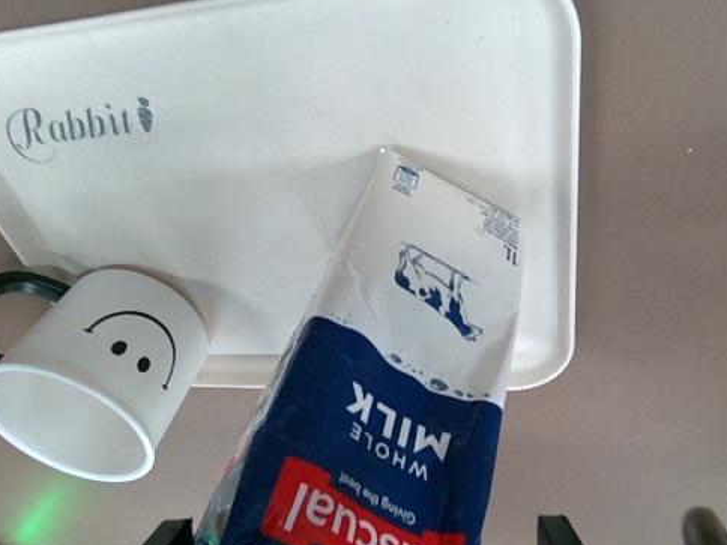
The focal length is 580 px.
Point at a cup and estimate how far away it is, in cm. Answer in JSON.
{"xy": [98, 341], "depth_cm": 29.3}
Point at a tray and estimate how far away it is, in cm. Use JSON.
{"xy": [193, 143], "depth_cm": 27.7}
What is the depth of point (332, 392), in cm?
17.0
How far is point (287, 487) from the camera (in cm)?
14.8
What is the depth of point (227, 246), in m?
0.316
